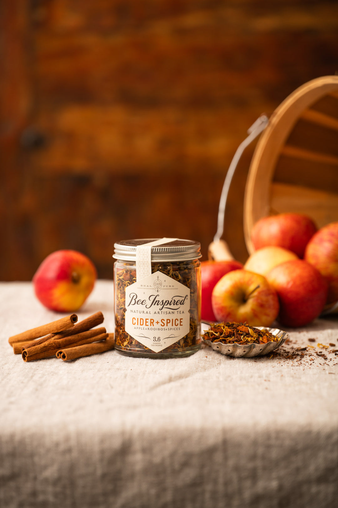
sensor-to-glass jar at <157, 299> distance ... 533mm
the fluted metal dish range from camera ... 540mm
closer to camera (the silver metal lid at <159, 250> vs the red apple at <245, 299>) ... the silver metal lid
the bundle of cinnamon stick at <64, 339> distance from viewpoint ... 566mm
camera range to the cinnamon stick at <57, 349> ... 559mm
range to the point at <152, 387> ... 485mm
